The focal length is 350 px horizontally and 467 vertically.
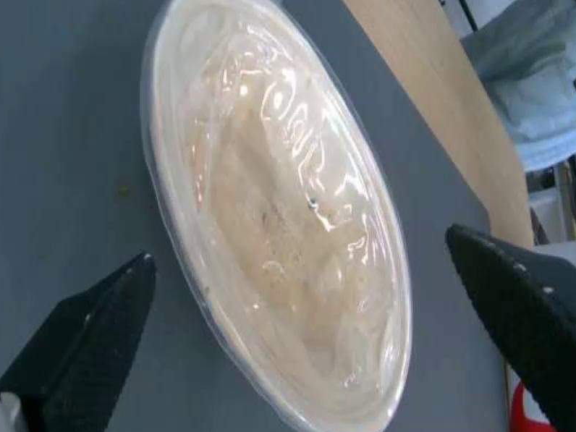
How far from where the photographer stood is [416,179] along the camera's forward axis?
44.3 centimetres

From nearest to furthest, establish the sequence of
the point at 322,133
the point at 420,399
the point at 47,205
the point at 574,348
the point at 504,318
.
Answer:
the point at 574,348, the point at 504,318, the point at 47,205, the point at 322,133, the point at 420,399

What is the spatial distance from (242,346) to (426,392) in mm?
301

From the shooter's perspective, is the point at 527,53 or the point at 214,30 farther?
the point at 527,53

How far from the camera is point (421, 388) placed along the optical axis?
36.8cm

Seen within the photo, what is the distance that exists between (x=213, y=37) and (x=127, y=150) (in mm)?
66

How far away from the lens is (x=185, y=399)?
0.18 m

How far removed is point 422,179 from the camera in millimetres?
456

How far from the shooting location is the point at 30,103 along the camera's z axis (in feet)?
0.50

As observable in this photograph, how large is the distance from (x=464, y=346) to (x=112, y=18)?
1.532 feet

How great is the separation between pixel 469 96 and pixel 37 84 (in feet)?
2.31

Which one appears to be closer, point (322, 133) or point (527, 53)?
point (322, 133)

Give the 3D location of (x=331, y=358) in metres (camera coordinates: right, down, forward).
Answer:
(0.027, 0.067, 0.221)

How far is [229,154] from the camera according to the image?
0.20 metres

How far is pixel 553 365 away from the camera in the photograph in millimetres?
83

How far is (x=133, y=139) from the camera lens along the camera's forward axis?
186 mm

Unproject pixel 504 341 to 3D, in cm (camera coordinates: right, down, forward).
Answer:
(5.9, 2.6, 9.8)

